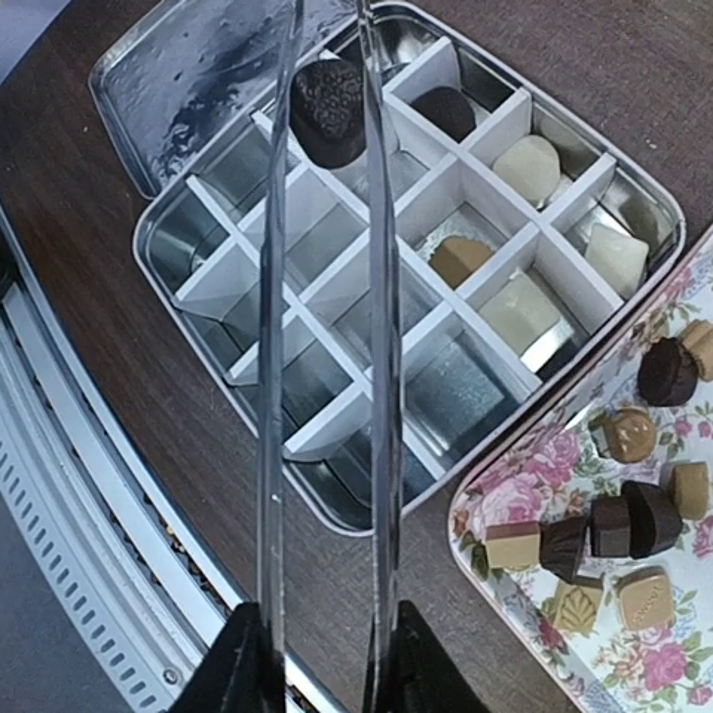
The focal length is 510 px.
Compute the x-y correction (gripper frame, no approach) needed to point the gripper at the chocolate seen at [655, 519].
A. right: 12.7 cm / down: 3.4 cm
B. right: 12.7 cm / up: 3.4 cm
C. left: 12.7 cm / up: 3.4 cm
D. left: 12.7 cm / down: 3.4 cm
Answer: A
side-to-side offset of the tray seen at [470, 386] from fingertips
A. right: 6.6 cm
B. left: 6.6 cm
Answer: A
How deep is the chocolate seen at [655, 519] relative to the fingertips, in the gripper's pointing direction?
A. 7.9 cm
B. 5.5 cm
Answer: B
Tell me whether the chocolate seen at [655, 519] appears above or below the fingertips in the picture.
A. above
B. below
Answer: A
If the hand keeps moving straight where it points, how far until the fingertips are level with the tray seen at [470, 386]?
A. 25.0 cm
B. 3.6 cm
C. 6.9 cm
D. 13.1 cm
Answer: D
